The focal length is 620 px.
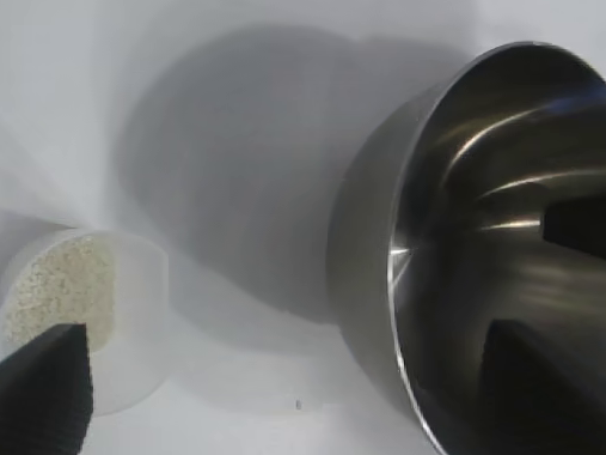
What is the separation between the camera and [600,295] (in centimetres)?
34.7

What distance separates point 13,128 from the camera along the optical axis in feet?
0.976

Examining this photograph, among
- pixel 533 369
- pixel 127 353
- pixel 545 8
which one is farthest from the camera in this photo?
pixel 545 8

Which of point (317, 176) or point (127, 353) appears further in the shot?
point (317, 176)

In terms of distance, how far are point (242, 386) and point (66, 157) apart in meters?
0.165

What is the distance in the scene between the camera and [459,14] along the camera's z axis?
17.40 inches

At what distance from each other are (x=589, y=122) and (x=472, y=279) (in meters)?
0.112

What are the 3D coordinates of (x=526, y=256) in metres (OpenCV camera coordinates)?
(0.132, 0.017, 0.370)

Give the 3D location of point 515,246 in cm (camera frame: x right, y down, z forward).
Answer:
(12.7, 1.1, 37.3)

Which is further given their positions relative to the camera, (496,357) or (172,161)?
(172,161)

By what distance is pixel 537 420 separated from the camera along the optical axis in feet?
0.335

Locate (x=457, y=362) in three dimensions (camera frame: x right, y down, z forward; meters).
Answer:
(0.089, 0.078, 0.362)

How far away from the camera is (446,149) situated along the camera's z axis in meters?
0.361

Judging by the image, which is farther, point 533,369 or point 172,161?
point 172,161

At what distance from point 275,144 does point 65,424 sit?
0.915 feet

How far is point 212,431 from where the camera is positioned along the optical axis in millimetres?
362

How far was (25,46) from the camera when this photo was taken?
29.8cm

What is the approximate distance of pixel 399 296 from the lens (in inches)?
15.15

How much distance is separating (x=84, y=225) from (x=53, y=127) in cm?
5.1

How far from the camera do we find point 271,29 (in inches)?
14.52

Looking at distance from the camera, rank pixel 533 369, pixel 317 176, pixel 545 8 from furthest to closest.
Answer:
pixel 545 8 > pixel 317 176 > pixel 533 369

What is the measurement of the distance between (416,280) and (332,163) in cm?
9.1

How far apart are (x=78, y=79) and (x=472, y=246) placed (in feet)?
0.807
